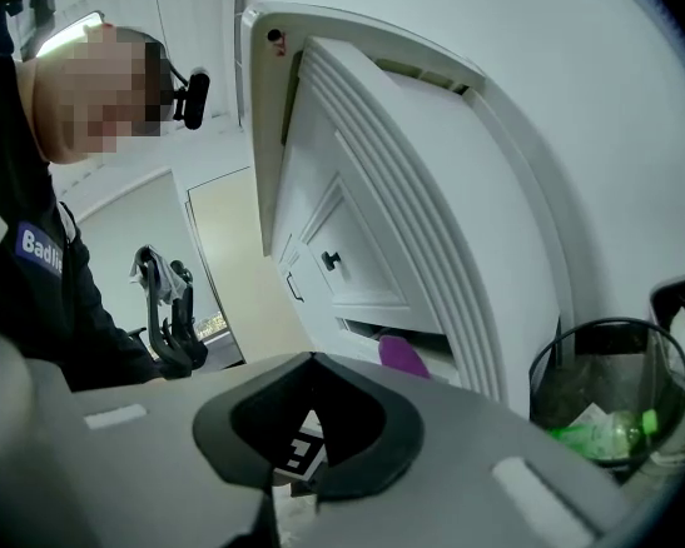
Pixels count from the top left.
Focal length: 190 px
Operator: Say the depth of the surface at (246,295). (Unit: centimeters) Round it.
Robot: 127
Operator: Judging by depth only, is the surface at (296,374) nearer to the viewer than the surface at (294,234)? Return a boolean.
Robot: True
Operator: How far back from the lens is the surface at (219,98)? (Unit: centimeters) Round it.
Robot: 149
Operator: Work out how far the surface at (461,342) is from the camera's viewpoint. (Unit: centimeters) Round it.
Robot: 15
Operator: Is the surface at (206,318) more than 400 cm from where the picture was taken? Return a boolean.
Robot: False
